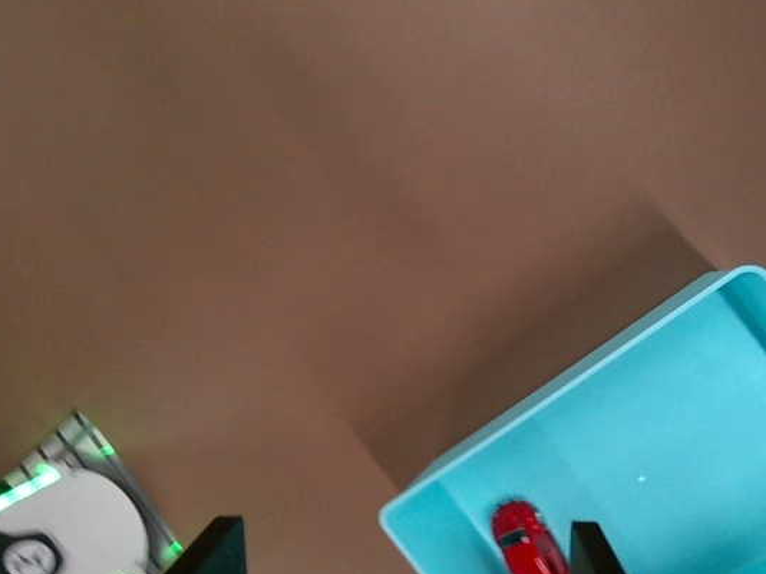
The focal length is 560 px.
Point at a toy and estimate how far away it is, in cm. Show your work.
Location: (531, 553)
Opposite edges: (508, 568), (557, 544)
Apparent span = √((557 − 508)² + (568 − 544)²) = 55 px
Real span ≈ 4.6 cm
Depth = focal length × real span / apparent span = 560 × 4.6 / 55 = 46.8 cm
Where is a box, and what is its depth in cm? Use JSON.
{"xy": [660, 415], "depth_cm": 45.5}
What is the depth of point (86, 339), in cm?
58.5
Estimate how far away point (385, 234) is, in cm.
48.6
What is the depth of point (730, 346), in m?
0.432
